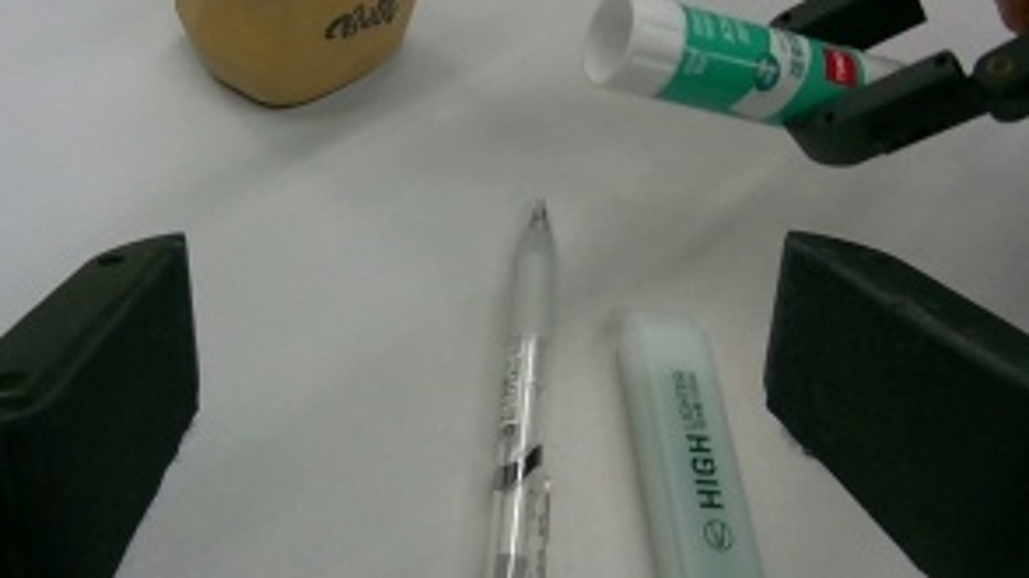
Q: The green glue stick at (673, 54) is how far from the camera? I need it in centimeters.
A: 18.5 centimeters
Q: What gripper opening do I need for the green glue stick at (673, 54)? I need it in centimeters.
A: 2.3 centimeters
